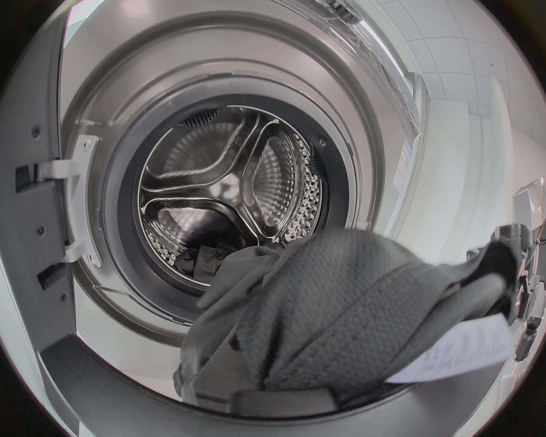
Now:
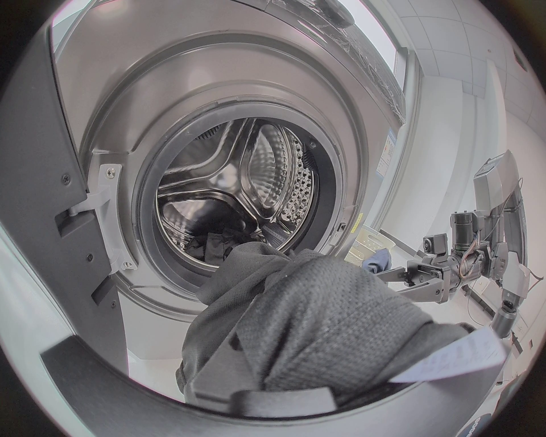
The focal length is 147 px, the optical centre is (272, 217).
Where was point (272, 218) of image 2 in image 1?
[275, 238]
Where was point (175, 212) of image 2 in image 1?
[171, 220]
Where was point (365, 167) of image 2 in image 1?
[381, 176]
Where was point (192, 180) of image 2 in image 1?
[191, 186]
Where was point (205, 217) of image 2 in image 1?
[202, 229]
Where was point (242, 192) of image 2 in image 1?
[243, 206]
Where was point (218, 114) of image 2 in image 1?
[208, 86]
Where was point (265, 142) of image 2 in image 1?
[271, 155]
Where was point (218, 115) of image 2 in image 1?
[208, 87]
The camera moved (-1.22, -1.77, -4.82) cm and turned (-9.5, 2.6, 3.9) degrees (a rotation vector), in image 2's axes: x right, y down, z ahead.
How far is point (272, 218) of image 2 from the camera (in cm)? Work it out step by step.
Match in image 1: (275, 238)
Lens distortion: small
Without the rotation = (275, 238) rotated by (9.5, -2.6, -3.9) degrees = (269, 213)
Disparity in y = 213 - 218 = -5 px, too small to triangulate
Depth ~ 58.6 cm
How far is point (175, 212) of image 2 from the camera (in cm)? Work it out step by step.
Match in image 1: (171, 220)
Lens distortion: too large to triangulate
Depth ~ 40.4 cm
